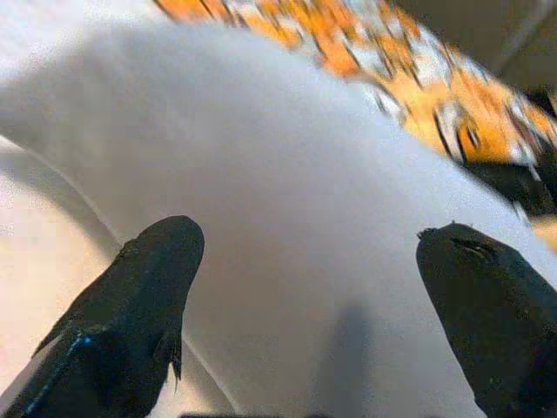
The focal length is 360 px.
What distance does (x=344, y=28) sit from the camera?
2.304ft

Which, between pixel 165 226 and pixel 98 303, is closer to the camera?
pixel 98 303

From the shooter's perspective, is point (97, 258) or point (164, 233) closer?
point (164, 233)

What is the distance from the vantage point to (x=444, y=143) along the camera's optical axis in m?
0.53

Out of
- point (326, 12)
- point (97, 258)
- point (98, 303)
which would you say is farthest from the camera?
point (326, 12)

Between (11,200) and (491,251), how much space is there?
0.30m

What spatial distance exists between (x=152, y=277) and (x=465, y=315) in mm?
70

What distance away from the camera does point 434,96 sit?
0.59m

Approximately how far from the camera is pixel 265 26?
0.60m

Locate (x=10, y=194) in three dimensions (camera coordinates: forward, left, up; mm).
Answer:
(259, 199, 12)

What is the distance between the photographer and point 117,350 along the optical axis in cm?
6.0

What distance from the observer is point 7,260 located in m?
0.24

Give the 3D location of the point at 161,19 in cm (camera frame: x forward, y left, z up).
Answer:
(53.1, 18.1, 28.9)

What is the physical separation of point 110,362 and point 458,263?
7.8cm

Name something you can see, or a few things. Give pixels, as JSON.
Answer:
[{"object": "grey pillow", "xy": [305, 191]}]

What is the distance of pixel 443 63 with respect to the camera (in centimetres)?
66.0

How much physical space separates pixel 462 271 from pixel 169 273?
6.8 cm

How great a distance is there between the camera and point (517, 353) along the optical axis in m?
0.07
